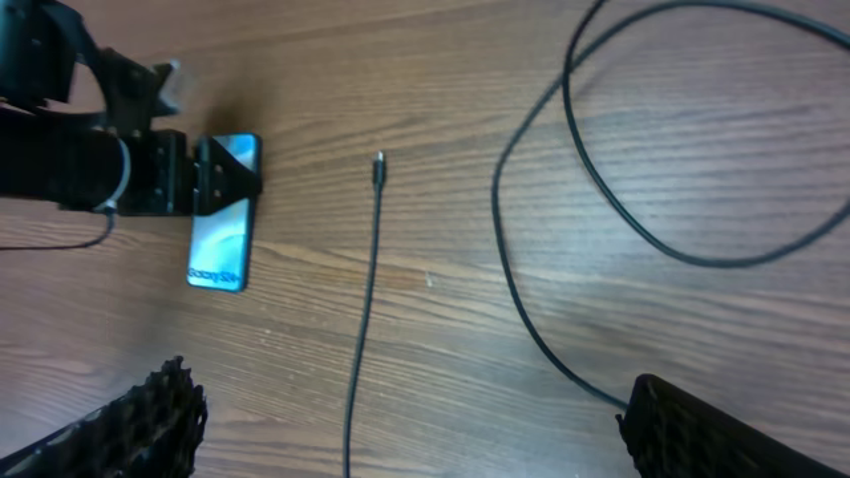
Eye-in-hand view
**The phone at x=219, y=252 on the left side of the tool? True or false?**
True.

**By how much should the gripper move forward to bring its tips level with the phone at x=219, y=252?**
0.306 metres.

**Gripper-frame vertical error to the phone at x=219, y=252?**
0.119 metres down.

